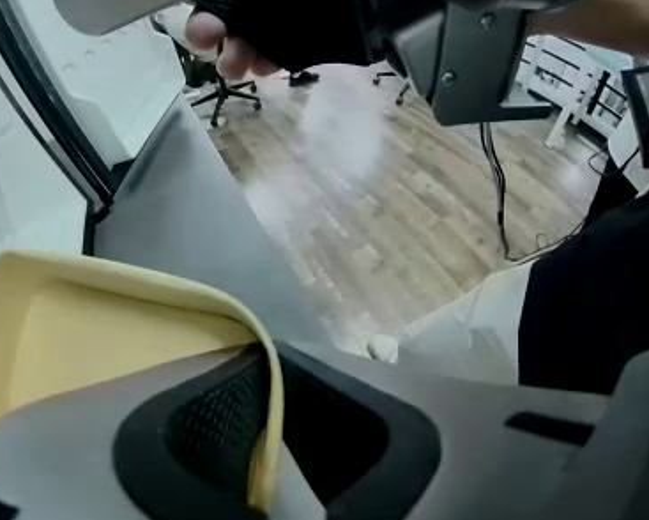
Are the camera and pixel (91, 163) separated by more than 10 cm? Answer in JSON.
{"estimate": true}
the depth at pixel (342, 94) in centimeters? Answer in JSON.
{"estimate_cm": 212.9}
Need depth of pixel (340, 87) from the camera. Answer in centimeters. Answer in JSON.
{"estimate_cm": 220.9}
Please report the distance between the lens and pixel (282, 96). Answer in centimeters. Answer in JSON.
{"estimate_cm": 212.0}
Can you tell me which is farther away, pixel (216, 43) or pixel (227, 172)? Answer in JSON.
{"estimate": "pixel (227, 172)"}
